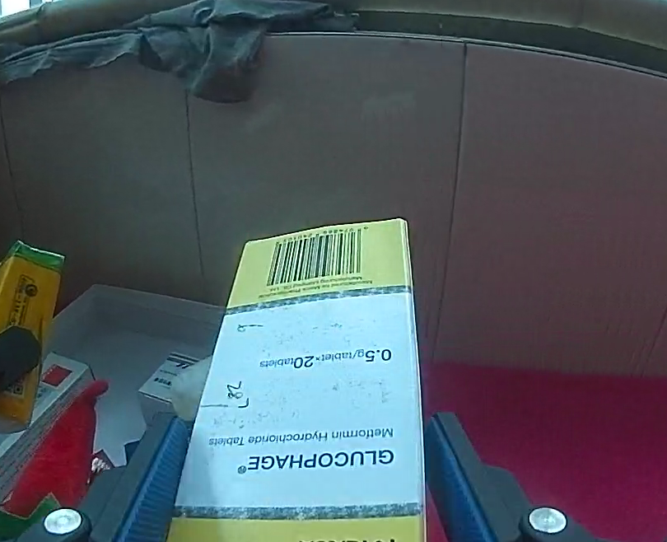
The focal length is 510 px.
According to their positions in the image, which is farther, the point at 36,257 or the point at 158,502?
the point at 36,257

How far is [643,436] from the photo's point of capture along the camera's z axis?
1.061 feet

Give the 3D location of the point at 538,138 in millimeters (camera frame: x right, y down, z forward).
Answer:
(142, -92, 323)

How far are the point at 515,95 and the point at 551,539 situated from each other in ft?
1.00

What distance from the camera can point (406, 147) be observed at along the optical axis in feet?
1.12

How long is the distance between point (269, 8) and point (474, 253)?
0.758 ft

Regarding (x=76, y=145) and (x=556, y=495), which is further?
(x=76, y=145)

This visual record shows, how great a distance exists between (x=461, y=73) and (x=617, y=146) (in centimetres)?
12.3

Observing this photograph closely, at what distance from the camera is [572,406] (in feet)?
1.18

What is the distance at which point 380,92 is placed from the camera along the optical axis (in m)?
0.33

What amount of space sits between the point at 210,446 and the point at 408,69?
28.4 cm

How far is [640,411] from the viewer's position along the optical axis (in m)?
0.35

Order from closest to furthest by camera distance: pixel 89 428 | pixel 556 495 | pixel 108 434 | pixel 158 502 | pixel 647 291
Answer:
pixel 158 502, pixel 89 428, pixel 556 495, pixel 108 434, pixel 647 291

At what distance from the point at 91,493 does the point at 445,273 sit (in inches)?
12.90

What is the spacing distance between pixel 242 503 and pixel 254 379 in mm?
32

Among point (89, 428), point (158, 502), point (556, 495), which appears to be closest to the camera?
point (158, 502)

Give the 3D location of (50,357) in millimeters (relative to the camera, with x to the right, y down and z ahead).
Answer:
(-215, 64, 340)

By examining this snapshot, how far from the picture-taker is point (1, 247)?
0.44m

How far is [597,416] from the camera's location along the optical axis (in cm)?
34.7

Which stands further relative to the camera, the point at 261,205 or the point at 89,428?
the point at 261,205

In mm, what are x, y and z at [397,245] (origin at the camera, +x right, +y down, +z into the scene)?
(19, -7, 147)

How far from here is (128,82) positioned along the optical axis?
349 mm

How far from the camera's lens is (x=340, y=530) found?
0.09 meters
